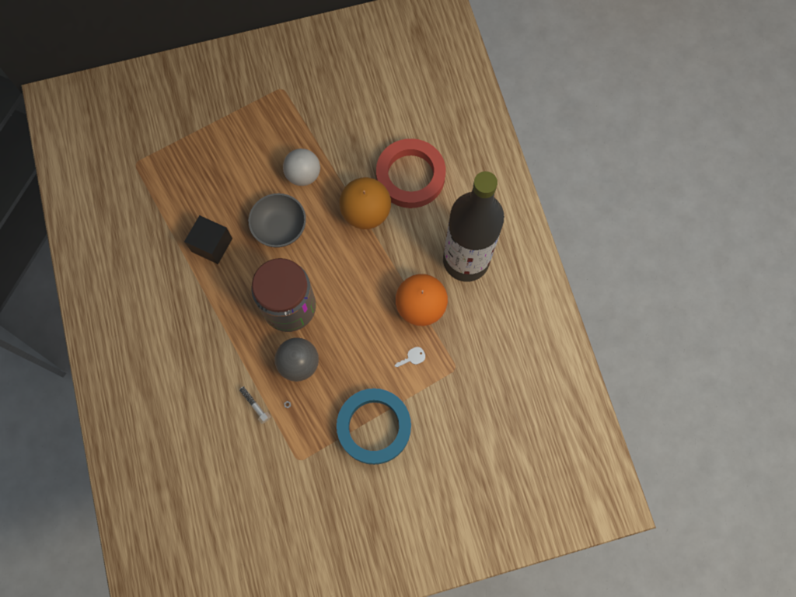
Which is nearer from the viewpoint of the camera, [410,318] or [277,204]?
[410,318]

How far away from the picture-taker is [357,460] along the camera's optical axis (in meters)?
1.254

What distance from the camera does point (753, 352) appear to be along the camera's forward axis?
223.1cm

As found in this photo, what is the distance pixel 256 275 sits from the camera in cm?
120.7

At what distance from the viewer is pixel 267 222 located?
1357 mm

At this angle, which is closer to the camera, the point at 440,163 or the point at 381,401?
the point at 381,401

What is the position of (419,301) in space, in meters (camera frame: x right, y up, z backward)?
(0.032, -0.005, -1.248)

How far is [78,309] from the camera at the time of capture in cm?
132.0

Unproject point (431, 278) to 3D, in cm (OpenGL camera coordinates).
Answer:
(5.2, 3.0, -126.9)

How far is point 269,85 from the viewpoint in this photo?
1.434 metres

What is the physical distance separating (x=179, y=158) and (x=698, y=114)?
5.411ft

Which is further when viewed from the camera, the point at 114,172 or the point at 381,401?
the point at 114,172

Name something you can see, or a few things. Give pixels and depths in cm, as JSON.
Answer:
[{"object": "bowl", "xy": [277, 220], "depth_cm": 135.8}]

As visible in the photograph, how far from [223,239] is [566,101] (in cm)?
144.9

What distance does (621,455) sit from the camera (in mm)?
1258

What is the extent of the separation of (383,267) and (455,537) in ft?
1.419

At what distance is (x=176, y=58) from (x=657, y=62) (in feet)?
5.174

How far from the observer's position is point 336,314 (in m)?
1.318
